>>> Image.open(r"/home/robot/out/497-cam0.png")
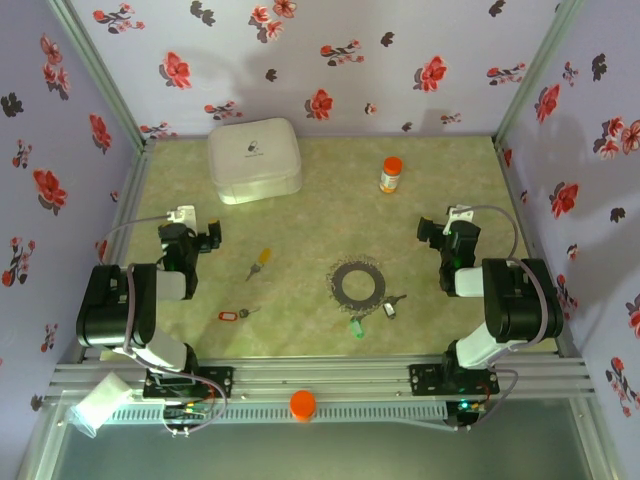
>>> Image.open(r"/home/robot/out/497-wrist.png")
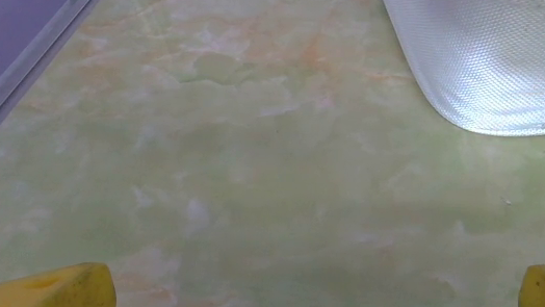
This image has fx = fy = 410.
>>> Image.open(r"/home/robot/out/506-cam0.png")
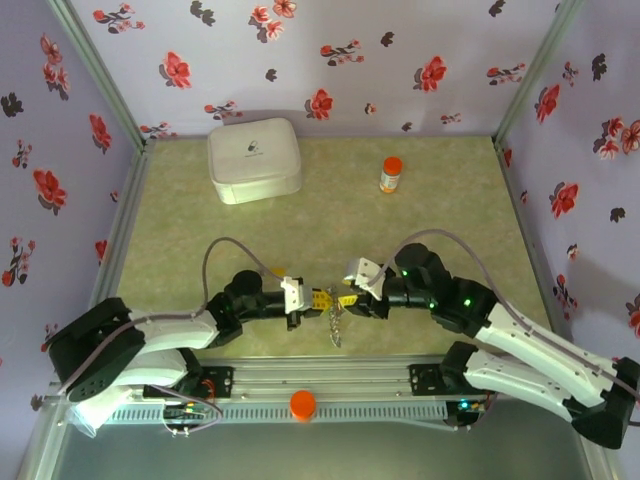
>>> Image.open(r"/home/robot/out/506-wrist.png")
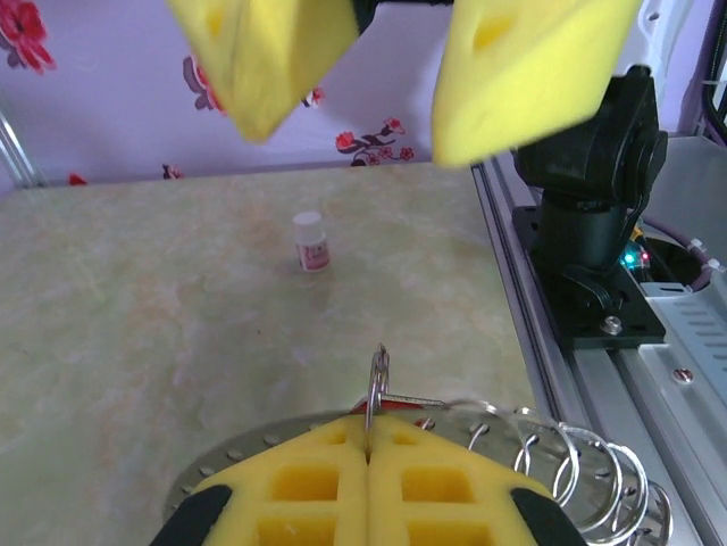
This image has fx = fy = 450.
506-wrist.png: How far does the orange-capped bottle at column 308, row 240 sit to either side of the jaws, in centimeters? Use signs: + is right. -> -5.6
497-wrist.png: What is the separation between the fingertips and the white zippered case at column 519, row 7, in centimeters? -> 12.1
